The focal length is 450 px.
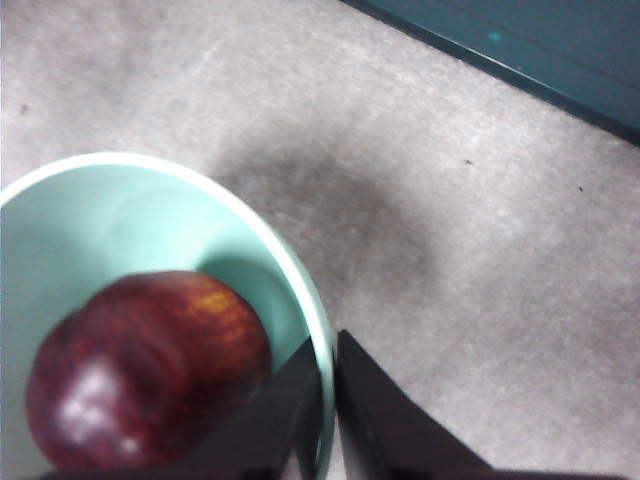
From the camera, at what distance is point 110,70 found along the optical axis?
195 millimetres

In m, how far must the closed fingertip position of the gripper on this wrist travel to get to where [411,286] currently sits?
0.043

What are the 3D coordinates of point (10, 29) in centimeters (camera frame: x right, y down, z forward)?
(-15.2, -10.0, 21.5)

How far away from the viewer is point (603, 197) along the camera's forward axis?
138 millimetres

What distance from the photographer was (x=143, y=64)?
0.625 ft

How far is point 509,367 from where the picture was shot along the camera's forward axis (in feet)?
0.468

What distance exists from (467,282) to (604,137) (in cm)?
6.0

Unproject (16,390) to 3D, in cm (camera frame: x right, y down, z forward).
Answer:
(-8.9, 4.4, 12.9)

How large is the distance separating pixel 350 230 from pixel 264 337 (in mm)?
49

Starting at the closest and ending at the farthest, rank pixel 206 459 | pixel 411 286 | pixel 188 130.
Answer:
pixel 206 459 → pixel 411 286 → pixel 188 130

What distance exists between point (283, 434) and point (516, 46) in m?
0.132

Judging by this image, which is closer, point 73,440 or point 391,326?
point 73,440

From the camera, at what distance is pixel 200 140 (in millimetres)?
180

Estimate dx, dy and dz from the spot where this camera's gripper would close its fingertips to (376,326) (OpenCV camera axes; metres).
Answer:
(0.016, 0.001, 0.033)

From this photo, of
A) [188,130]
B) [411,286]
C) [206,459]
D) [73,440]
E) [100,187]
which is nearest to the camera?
[206,459]

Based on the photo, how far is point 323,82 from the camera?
0.546ft

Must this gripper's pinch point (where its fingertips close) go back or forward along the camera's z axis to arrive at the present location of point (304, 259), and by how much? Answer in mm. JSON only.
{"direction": "forward", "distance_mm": 42}

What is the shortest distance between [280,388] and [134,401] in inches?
1.37

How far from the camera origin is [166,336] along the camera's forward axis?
10.8cm

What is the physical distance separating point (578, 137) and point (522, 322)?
6.0 centimetres

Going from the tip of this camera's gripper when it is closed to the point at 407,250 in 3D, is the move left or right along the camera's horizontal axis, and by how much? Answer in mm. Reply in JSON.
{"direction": "right", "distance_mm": 26}

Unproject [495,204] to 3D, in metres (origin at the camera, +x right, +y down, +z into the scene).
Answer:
(0.054, -0.011, 0.146)

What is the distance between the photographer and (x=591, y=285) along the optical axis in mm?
137

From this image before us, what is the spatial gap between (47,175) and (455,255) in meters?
0.120

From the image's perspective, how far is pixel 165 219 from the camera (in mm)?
140

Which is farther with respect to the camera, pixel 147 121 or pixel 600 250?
pixel 147 121

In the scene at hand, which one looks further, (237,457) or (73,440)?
(73,440)
